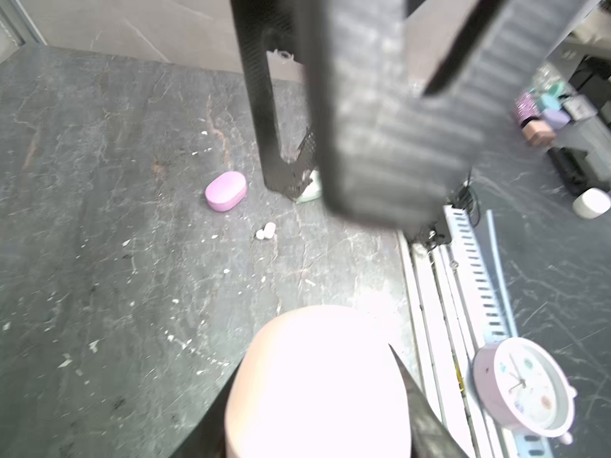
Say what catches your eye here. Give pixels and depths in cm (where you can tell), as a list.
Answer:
- pink clock (522, 386): 26.9 cm
- lilac case (225, 191): 36.3 cm
- peach oval charging case (319, 381)

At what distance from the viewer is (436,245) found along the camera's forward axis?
1.227 ft

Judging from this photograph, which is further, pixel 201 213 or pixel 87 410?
pixel 201 213

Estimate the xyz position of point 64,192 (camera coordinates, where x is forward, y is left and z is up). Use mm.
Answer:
(370, 327, 48)

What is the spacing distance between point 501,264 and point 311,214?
0.972 feet

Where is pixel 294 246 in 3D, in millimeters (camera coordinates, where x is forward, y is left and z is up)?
(358, 14, -21)

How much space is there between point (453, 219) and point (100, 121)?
60.0 centimetres

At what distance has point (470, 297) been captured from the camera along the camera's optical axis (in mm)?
341

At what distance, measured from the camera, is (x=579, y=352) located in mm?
316

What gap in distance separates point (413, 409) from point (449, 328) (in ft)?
1.017

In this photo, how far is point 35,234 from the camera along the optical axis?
33.7 centimetres

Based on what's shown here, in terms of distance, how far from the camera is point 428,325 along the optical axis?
31.9 centimetres

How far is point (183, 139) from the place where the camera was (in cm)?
43.8

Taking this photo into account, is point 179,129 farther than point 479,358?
Yes

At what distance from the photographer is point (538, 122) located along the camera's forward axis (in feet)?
1.673

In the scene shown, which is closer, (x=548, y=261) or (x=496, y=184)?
(x=548, y=261)

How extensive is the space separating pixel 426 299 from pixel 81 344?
15.56 inches

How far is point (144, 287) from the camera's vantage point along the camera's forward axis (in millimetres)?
318
